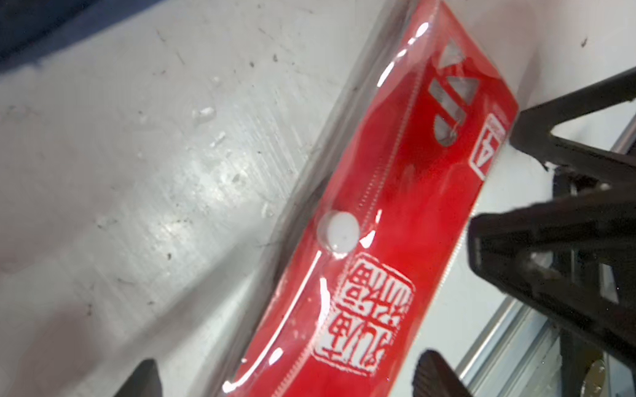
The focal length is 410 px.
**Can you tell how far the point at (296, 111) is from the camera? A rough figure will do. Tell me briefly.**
Roughly 5 inches from the viewpoint.

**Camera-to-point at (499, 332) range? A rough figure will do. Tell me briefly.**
Estimated at 9 inches.

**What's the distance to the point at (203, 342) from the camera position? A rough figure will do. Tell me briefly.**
It's 5 inches away.

